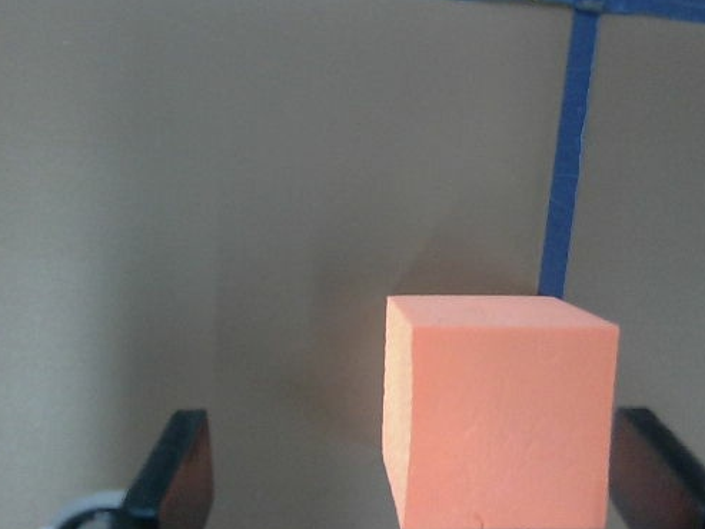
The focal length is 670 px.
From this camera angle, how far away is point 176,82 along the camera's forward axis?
0.24m

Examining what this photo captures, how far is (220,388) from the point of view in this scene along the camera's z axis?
0.813 ft

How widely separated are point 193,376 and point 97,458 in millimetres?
47

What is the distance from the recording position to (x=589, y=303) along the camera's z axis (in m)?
0.25

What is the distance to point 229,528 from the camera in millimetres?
253

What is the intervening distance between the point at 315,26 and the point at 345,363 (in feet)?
0.40

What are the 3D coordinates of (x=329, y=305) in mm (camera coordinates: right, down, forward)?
(-8, 15, 247)

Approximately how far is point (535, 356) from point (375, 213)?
0.08 m

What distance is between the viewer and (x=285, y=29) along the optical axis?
0.24 meters

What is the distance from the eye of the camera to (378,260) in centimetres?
24.6

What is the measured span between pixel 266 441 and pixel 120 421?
0.178 ft

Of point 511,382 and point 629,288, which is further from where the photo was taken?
point 629,288

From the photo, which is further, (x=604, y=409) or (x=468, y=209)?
(x=468, y=209)

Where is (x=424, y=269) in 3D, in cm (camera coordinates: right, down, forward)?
(2.6, 0.2, 24.7)

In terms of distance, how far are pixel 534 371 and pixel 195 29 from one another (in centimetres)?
16.2

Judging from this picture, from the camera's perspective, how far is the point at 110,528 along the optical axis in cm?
10.3

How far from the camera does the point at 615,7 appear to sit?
0.24 meters

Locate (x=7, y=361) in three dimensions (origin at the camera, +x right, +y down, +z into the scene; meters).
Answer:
(-0.125, 0.035, 0.244)

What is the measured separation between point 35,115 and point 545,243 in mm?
189

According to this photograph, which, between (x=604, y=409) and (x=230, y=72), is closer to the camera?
(x=604, y=409)

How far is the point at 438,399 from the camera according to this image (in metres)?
0.19
